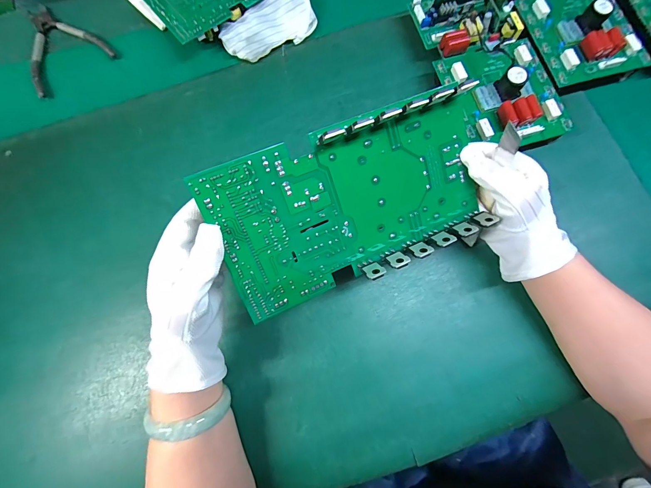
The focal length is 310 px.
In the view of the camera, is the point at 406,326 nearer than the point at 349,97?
Yes

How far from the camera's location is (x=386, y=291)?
13.88 inches

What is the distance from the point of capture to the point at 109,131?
396 mm

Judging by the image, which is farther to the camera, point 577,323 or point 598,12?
point 598,12

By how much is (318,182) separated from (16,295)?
1.201 ft

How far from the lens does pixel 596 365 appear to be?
0.975 ft

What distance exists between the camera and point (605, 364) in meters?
0.290

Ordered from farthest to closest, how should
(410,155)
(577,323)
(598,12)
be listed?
(598,12) → (577,323) → (410,155)

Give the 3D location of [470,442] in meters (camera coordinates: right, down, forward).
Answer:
(0.147, 0.201, 0.318)

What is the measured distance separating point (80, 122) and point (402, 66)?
42.3 centimetres

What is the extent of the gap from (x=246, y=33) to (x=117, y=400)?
0.458m

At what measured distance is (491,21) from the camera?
37.5cm

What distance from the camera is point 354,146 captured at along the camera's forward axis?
0.249 meters

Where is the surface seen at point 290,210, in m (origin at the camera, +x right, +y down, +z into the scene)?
(-0.027, -0.026, 0.245)

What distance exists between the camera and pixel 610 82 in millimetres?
404

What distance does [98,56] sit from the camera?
16.52 inches

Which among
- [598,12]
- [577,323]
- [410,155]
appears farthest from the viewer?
[598,12]

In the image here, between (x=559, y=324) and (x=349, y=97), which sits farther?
(x=349, y=97)

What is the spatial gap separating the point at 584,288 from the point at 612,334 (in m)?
0.047

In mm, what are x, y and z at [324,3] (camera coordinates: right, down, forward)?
(-1, -334, 433)

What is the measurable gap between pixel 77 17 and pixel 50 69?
9.0 cm

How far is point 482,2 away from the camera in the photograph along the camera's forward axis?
0.383m

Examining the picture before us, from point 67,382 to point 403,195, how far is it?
387 mm
